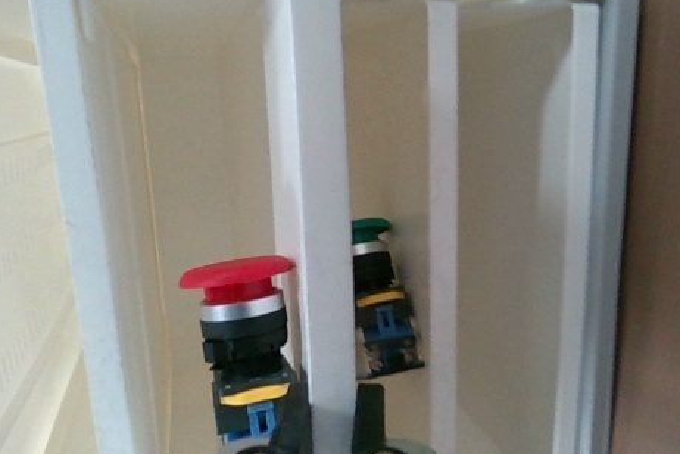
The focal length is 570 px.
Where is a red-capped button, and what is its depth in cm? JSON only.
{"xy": [237, 280], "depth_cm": 15.9}
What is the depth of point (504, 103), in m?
0.296
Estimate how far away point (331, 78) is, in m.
0.134
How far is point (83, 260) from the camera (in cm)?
18.9
